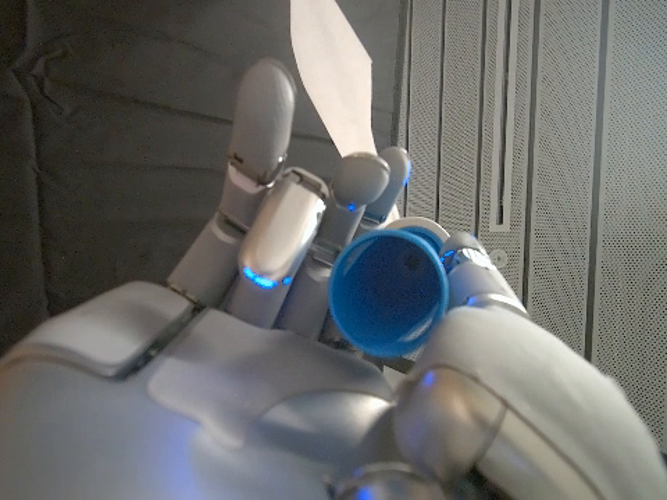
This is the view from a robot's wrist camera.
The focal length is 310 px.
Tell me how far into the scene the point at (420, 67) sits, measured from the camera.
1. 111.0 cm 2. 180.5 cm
1
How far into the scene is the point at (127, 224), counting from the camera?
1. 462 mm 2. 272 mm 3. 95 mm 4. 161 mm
1
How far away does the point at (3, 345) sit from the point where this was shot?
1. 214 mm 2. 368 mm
2
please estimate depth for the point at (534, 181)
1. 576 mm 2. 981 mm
2
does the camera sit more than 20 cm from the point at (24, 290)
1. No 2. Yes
2
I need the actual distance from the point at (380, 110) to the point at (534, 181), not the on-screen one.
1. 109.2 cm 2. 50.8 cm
2
